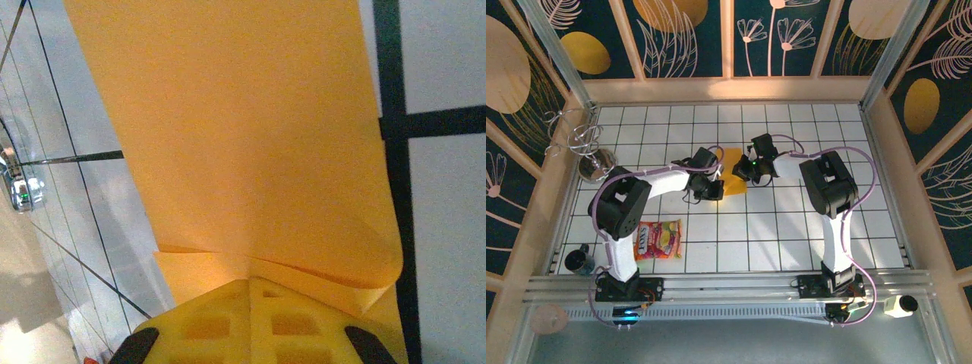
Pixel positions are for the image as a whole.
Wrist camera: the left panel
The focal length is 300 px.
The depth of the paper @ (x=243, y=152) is 3 in.
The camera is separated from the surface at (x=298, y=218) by 3 in.
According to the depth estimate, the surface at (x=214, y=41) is 3 in from the camera.
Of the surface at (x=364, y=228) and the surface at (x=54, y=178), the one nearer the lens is the surface at (x=364, y=228).
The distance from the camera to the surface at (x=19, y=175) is 16 in.
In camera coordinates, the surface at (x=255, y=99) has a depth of 3 in.
